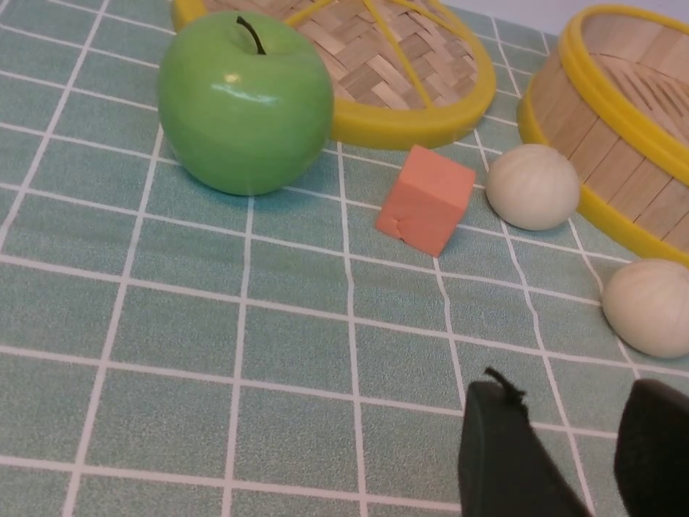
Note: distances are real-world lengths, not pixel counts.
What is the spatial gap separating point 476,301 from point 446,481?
0.101 meters

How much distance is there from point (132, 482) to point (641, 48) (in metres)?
0.496

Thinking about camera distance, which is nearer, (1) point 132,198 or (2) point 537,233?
(1) point 132,198

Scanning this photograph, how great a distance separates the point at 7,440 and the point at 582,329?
0.265 meters

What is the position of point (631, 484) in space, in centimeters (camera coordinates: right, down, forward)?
(5.0, 4.0, 11.6)

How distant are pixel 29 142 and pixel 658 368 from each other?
1.066 feet

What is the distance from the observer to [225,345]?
252mm

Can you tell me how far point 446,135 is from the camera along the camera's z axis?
40.0cm

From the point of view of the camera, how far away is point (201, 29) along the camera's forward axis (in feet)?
0.912

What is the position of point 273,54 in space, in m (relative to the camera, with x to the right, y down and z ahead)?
(-0.031, -0.088, 0.282)

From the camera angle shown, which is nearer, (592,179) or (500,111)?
(592,179)

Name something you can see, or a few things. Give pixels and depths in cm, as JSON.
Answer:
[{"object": "off-white bun", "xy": [657, 307], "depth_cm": 31.7}]

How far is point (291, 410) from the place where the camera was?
9.54 inches

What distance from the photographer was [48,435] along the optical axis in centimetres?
20.4

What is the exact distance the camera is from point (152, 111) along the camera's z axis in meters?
0.338

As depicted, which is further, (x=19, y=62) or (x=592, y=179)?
(x=592, y=179)

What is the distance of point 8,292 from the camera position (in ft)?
0.769

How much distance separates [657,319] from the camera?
0.317 m
